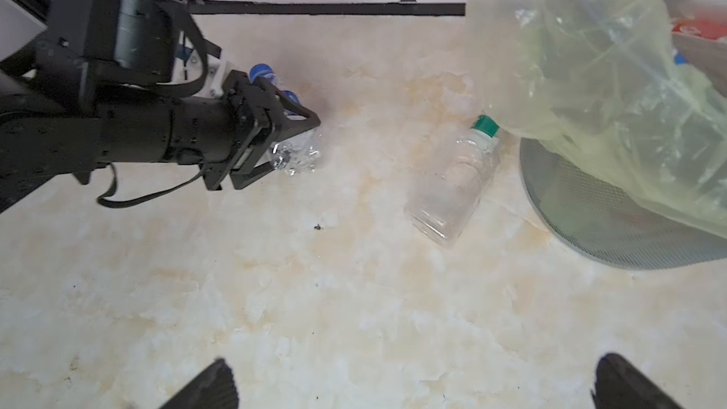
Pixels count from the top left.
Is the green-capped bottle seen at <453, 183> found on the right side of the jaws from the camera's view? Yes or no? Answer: Yes.
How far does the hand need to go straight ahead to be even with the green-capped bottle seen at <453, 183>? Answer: ~0.300 m.
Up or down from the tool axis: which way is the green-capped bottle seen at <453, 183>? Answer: Down.
